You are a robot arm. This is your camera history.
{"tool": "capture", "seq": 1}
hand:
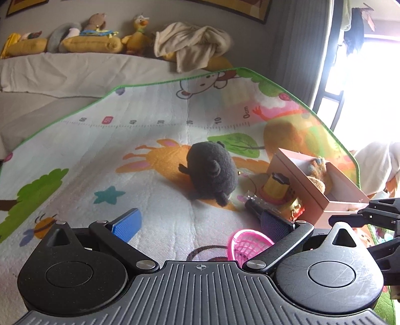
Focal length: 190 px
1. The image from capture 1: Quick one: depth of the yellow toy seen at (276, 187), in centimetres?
31.3
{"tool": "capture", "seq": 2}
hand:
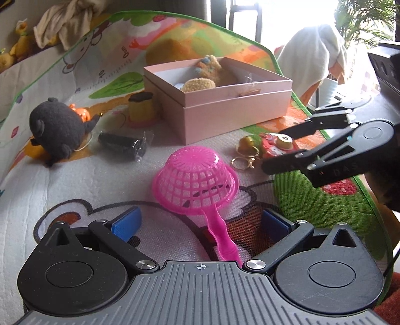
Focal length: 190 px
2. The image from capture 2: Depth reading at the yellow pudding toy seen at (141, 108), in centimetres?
25.7
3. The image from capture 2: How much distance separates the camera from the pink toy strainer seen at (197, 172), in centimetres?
15.4
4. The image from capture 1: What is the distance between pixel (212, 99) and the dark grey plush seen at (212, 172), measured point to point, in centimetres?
50.6
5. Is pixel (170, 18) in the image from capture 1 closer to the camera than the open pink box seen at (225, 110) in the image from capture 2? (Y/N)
N
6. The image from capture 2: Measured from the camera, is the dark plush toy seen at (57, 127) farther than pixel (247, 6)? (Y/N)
N
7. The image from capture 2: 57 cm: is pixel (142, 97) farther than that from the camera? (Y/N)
N
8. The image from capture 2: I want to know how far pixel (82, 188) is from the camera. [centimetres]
17.5
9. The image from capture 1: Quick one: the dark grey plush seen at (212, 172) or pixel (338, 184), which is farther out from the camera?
pixel (338, 184)
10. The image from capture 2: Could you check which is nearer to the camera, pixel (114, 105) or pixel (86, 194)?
pixel (86, 194)
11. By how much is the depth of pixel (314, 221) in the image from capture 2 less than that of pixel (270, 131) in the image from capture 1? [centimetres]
41.2
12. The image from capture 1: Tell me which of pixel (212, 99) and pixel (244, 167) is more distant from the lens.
pixel (212, 99)
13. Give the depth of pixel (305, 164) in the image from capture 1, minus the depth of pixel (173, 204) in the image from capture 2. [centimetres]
26.4
